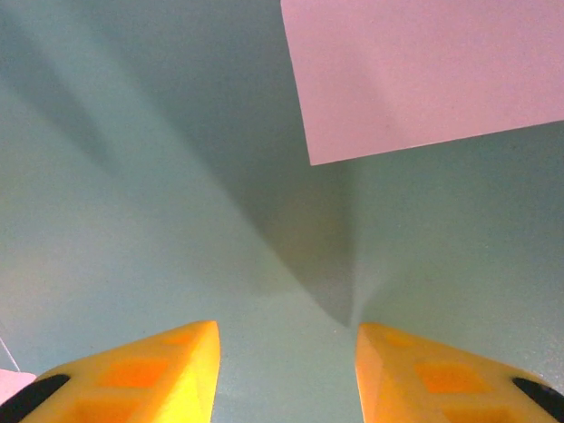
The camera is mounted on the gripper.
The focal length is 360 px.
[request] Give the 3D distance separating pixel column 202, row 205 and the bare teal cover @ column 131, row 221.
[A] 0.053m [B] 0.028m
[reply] B
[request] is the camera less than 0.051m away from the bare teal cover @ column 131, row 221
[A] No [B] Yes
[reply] A
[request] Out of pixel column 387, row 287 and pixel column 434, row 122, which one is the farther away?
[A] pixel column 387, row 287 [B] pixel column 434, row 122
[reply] A
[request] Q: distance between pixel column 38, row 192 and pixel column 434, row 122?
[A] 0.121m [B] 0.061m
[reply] A
